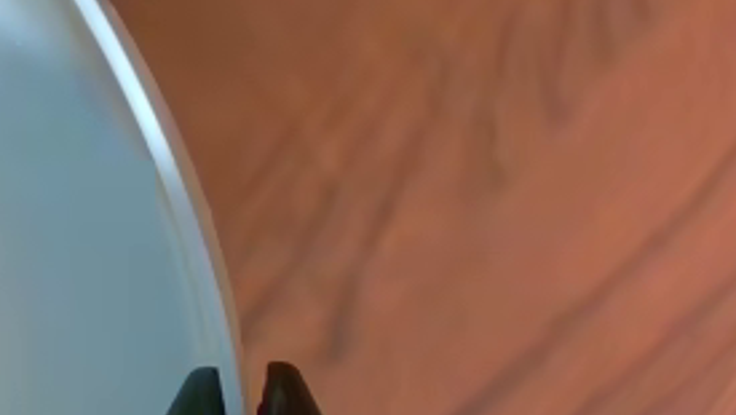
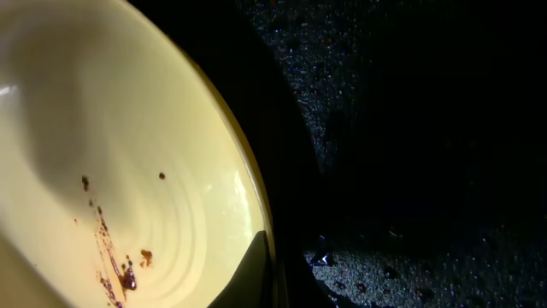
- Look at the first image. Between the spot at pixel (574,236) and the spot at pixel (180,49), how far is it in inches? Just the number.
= 5.4
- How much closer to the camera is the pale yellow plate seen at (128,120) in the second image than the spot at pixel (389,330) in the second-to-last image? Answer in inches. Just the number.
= 6.1
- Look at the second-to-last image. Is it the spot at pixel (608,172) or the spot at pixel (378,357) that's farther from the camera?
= spot at pixel (608,172)
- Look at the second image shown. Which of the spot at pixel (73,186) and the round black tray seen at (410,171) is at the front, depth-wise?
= round black tray seen at (410,171)
